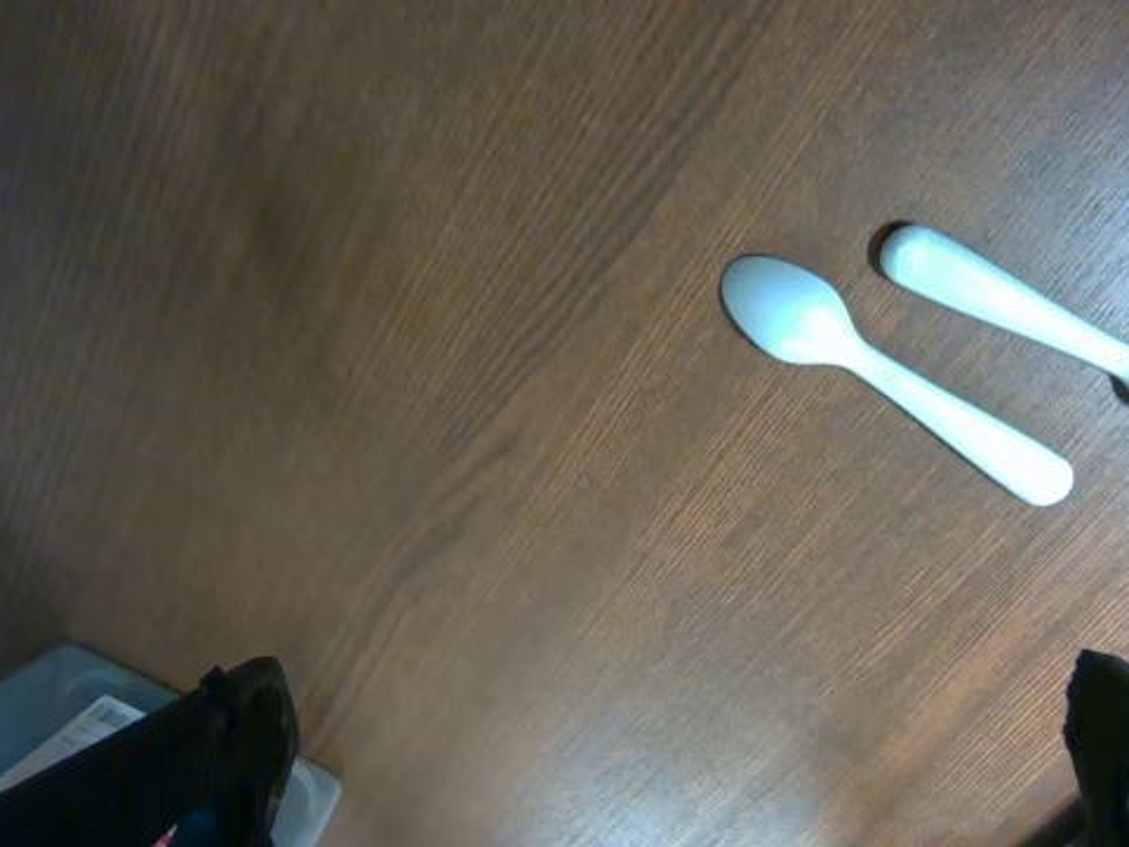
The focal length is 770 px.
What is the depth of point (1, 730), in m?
0.331
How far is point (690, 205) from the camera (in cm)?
28.3
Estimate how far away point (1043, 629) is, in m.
0.328
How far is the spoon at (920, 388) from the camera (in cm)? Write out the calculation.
Physical size ≈ 15.6 cm
Edges: (725, 276), (1070, 474)
Size in pixels = √((1070 − 725)² + (474 − 276)²) = 398 px
Depth = focal length × physical size ÷ size in pixels = 770 × 15.6 ÷ 398 = 30.2 cm
